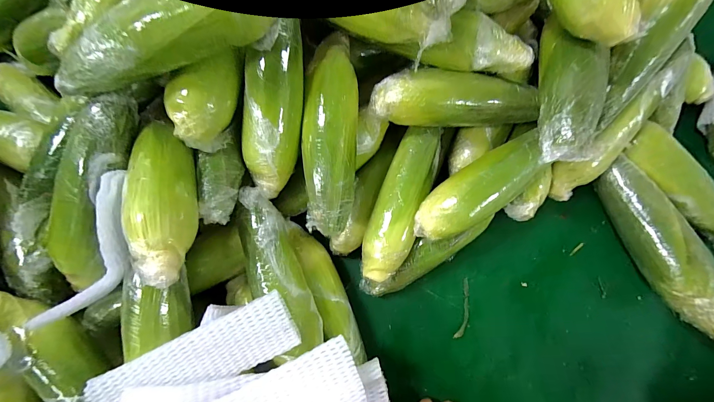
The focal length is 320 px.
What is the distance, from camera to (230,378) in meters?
0.309

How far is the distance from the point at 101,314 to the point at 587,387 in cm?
60.1

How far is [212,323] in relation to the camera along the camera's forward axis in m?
0.312

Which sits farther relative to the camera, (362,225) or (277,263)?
(362,225)

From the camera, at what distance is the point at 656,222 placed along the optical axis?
406 millimetres

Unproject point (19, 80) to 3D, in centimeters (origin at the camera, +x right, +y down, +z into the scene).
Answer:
(-49.0, -17.5, 46.2)

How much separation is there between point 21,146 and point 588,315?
2.432 ft

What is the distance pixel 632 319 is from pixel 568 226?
14.7cm

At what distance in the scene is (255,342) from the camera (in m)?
0.311

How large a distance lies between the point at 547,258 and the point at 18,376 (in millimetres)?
632

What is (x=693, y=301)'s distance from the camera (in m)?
0.382

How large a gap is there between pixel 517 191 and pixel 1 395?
0.591m

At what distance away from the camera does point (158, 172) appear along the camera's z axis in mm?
295

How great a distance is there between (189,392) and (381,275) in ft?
0.724

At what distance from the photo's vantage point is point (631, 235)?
43.0 centimetres

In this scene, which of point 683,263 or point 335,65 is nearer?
point 335,65

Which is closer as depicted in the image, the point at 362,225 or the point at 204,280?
the point at 204,280

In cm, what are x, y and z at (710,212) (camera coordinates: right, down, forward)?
(47.1, 1.6, 42.3)

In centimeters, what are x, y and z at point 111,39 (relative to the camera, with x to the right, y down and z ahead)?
(-20.2, -13.2, 26.1)

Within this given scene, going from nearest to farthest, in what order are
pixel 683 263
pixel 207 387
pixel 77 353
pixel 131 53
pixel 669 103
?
1. pixel 131 53
2. pixel 207 387
3. pixel 77 353
4. pixel 683 263
5. pixel 669 103

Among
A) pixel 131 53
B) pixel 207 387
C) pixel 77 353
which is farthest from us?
pixel 77 353

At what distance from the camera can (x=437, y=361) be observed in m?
0.425

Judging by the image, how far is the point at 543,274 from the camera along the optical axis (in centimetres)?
44.9
